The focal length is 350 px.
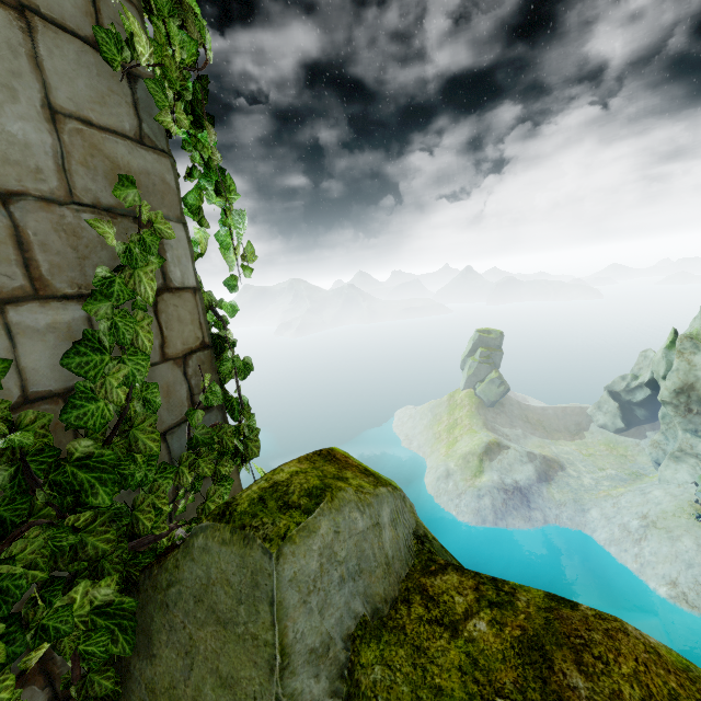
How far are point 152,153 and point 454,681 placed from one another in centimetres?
256

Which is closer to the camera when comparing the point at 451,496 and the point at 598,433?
the point at 451,496

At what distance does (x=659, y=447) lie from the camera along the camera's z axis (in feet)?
187

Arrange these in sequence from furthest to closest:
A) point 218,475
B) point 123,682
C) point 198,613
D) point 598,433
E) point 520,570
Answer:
point 598,433 → point 520,570 → point 218,475 → point 123,682 → point 198,613

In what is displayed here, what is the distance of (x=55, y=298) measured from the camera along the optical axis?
1353 millimetres

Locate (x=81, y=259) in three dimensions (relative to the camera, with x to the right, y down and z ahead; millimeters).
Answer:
(-1110, -377, 1446)

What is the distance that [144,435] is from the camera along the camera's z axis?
4.83 ft

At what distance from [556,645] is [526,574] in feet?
206

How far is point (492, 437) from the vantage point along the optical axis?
68875mm

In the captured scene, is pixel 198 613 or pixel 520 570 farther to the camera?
pixel 520 570

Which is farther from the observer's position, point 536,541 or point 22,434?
point 536,541

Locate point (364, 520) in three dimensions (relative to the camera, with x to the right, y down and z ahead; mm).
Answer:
(54, 673, 1385)

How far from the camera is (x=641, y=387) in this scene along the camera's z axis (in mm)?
69938

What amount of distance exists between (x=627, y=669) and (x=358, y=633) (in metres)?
0.84

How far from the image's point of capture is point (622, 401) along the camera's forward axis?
237 feet

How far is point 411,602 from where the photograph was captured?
54.5 inches

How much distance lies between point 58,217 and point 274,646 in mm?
1706

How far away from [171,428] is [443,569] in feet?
4.87

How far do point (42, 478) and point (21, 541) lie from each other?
209 millimetres

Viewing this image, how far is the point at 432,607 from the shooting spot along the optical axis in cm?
136

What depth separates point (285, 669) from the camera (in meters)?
1.03

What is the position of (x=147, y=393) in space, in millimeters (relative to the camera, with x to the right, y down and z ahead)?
(-883, 188, 1523)

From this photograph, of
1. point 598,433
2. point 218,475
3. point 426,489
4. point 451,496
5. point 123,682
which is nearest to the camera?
point 123,682
